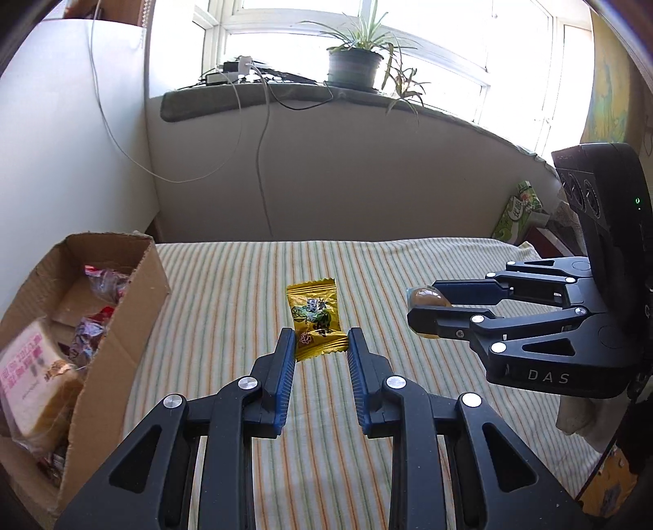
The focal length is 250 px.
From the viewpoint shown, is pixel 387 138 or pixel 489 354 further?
pixel 387 138

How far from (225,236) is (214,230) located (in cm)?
3.8

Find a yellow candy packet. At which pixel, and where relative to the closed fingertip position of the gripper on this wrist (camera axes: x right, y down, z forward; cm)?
(314, 313), offset (-0.3, -1.3, -0.5)

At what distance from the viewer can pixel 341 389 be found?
0.595ft

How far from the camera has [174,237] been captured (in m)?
0.651

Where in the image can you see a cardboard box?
[138,309]

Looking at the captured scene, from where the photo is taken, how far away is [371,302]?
0.830 ft

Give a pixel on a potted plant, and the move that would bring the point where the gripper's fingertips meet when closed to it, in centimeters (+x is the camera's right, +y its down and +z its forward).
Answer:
(355, 67), offset (8.1, -52.3, 31.8)

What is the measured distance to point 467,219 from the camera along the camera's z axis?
77.6 cm

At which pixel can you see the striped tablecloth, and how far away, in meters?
[228, 285], 0.245 meters

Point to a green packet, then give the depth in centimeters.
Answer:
(520, 211), 69.2 centimeters

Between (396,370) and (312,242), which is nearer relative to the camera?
(396,370)

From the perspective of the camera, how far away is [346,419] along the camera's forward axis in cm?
16.3

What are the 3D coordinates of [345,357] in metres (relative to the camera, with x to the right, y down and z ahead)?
(0.020, 0.073, 0.203)

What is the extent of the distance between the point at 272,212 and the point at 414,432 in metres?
0.640

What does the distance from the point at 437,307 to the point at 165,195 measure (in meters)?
0.682

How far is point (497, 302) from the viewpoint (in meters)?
0.143

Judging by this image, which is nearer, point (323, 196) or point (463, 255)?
point (463, 255)

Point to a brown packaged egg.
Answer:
(426, 296)

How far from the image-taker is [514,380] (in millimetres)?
75

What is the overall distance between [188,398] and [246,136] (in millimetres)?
541

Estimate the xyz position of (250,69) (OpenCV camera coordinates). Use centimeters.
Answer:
(-17.0, -48.1, 43.5)

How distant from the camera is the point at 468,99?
44.09 inches
